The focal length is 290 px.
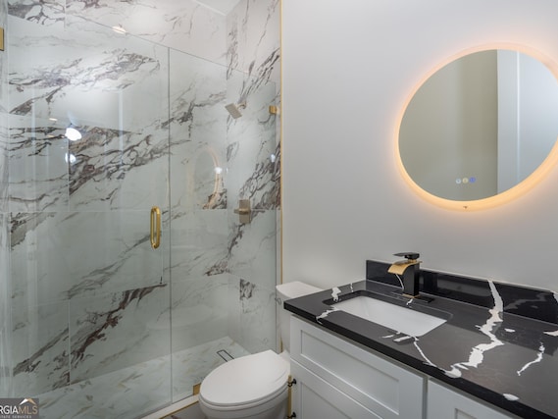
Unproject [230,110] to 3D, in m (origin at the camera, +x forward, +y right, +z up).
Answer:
(2.44, -0.40, 0.83)

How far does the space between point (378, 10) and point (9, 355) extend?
2.58 m

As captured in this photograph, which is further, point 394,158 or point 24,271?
point 24,271

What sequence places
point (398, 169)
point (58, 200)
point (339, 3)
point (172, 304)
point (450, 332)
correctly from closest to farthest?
point (450, 332) < point (398, 169) < point (339, 3) < point (58, 200) < point (172, 304)

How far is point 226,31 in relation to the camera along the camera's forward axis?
8.61ft

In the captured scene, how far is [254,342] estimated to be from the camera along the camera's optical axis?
2.27 metres

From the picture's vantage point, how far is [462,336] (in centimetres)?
79

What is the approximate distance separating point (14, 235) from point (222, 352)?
5.43 feet

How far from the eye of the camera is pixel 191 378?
226 centimetres

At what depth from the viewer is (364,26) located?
143 centimetres

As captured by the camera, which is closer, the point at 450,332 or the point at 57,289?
the point at 450,332

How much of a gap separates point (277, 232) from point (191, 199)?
30.6 inches

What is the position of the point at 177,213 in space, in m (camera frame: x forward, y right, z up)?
(2.29, -0.78, -0.03)

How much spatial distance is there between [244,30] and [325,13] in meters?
1.00

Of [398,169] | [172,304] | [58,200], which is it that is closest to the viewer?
[398,169]

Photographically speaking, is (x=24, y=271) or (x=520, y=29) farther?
(x=24, y=271)

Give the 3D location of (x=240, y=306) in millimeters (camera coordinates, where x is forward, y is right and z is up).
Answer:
(2421, -315, -807)

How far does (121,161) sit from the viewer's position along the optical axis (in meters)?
2.06

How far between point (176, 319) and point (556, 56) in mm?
2568

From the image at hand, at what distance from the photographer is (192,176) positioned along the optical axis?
2352 millimetres

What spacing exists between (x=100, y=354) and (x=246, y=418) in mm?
1240

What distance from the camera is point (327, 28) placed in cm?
164

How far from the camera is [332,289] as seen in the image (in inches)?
49.2
